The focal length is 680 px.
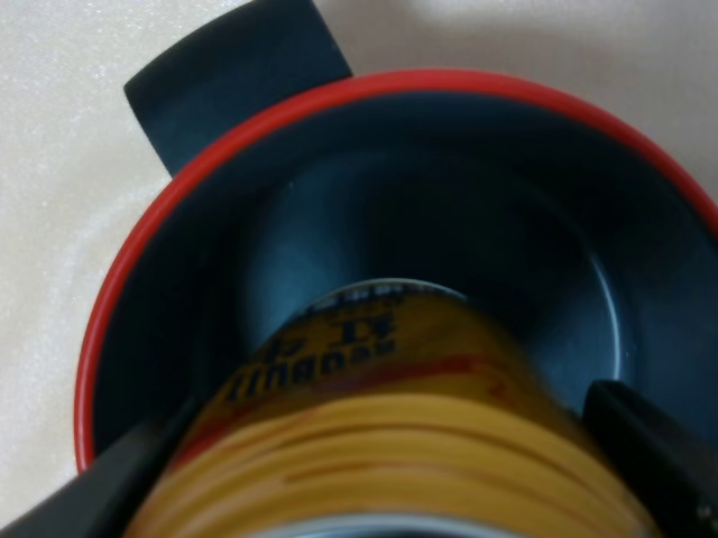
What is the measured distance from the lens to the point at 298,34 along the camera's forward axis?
137 mm

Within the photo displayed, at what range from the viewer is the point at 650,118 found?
191 mm

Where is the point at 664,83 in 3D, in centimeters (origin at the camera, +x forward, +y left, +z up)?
(19.0, -8.3, 5.2)

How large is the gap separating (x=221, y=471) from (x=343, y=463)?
0.049 ft

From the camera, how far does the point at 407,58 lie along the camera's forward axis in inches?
7.45

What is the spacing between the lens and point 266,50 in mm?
137

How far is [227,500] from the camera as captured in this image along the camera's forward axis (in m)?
0.080

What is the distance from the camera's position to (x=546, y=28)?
0.189m

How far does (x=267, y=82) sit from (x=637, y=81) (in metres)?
0.110

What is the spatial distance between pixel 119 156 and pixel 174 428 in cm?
11.9

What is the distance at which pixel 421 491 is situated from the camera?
7.8 centimetres

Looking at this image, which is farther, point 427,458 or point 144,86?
point 144,86

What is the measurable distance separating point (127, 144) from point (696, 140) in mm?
161

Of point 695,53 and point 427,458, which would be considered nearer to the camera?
point 427,458

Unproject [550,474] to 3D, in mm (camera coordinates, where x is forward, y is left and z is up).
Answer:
(81, -22, -24)

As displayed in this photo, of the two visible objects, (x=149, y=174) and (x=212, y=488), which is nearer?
(x=212, y=488)

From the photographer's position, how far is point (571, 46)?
0.190 m

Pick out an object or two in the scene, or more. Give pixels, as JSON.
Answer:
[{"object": "can", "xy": [381, 415]}]
